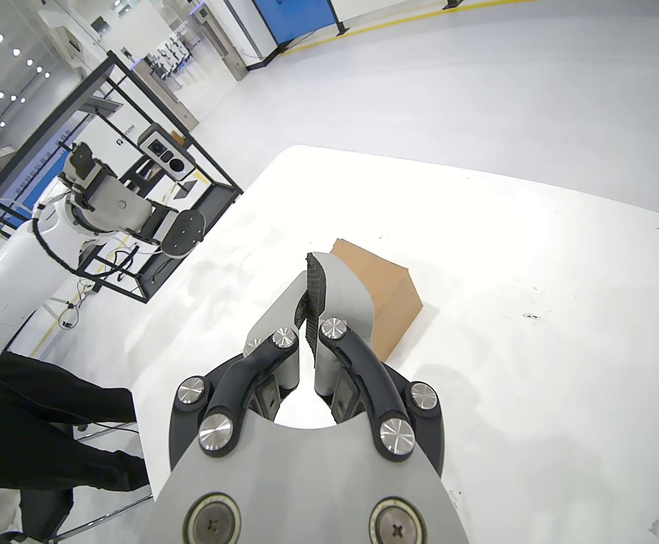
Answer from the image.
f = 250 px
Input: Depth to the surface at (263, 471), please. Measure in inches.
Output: 2.1
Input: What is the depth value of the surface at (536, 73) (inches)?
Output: 42.0
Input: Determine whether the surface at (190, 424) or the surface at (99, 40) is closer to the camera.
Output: surface at (190, 424)
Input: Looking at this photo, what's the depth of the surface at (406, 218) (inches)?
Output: 12.7
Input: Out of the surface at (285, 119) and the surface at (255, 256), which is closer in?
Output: surface at (255, 256)
